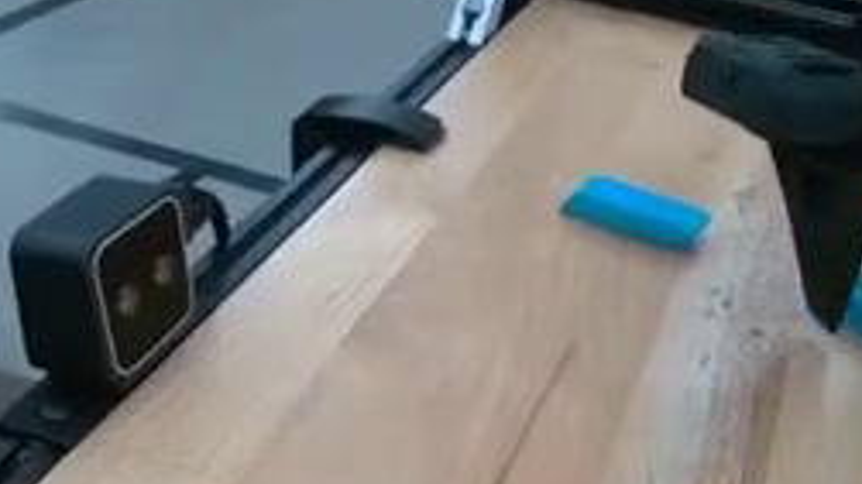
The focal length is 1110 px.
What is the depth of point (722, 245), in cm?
44.0
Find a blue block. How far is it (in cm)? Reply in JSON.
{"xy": [643, 214], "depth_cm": 43.4}
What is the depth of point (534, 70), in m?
0.563
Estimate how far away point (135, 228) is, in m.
0.305
